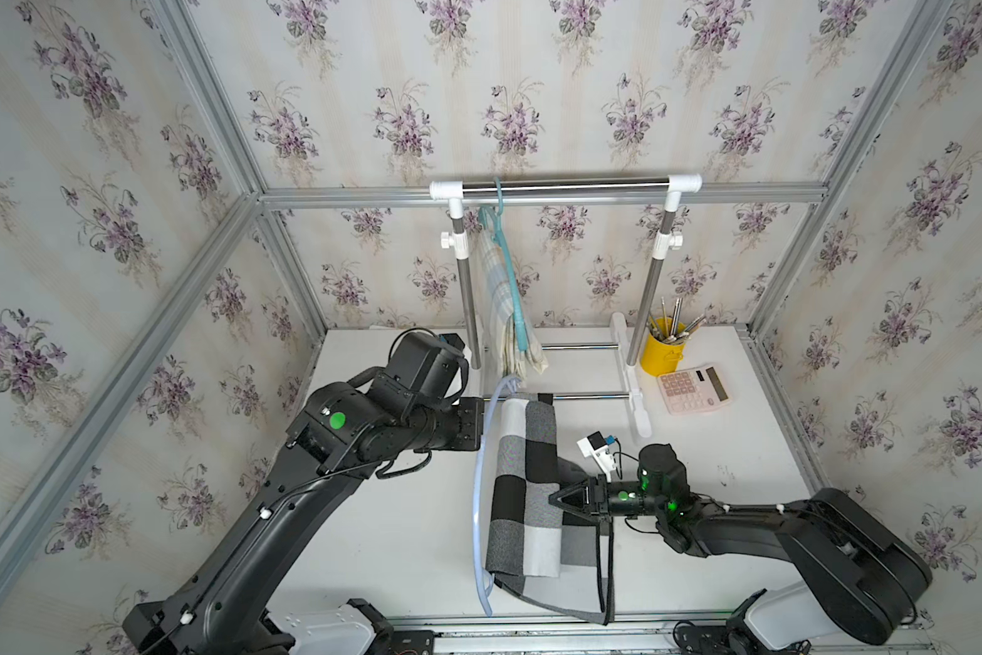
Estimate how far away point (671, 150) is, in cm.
93.6
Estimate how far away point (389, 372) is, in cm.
45.8
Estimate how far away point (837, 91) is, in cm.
84.8
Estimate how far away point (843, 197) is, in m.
0.962
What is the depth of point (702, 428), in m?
1.036
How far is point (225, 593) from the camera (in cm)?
37.1
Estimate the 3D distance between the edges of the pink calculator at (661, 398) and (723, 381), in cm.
15.1
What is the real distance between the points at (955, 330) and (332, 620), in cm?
101.8
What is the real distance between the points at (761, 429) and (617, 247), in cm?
53.6
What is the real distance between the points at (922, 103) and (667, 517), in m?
0.823
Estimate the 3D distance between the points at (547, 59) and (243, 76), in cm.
53.5
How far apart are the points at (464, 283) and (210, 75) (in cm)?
54.9
